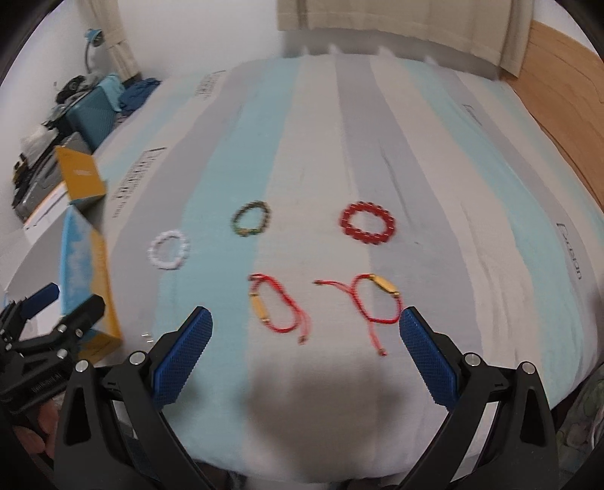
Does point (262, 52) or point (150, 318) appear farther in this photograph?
point (262, 52)

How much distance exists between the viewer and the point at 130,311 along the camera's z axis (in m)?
0.26

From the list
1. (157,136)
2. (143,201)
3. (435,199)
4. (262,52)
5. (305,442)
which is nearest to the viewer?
(305,442)

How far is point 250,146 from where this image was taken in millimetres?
460

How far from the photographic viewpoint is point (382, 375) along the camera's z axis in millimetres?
221

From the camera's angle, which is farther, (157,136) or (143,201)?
(157,136)

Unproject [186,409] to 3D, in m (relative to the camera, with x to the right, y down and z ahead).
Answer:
(-0.149, 0.199, 0.201)

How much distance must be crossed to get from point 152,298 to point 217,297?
110mm

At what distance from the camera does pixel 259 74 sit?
2.385 feet

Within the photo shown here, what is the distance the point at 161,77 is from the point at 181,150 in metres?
0.92

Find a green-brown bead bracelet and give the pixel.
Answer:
(251, 218)

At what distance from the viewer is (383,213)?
12.88 inches

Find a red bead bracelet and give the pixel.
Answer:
[367, 222]

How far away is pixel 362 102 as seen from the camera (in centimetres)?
56.4

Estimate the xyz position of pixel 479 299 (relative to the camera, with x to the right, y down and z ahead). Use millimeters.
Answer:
(236, 74, 253)

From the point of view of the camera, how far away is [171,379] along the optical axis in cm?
6.3

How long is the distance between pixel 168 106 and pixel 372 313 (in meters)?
1.01

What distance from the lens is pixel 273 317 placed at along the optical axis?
26.1cm

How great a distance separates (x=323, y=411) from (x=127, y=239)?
420mm

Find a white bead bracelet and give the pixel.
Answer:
(168,250)
